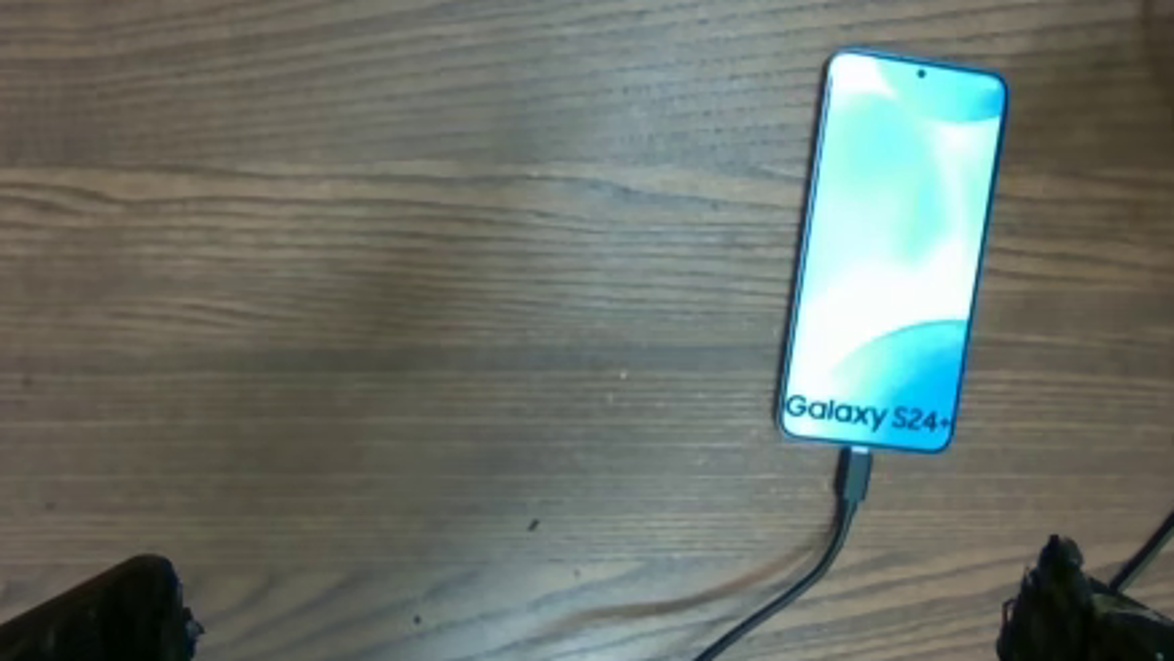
Side to side, the width of the phone is about 76 mm.
The estimated length of the phone is 156 mm.
From where the picture was taken, the phone is about 351 mm away.
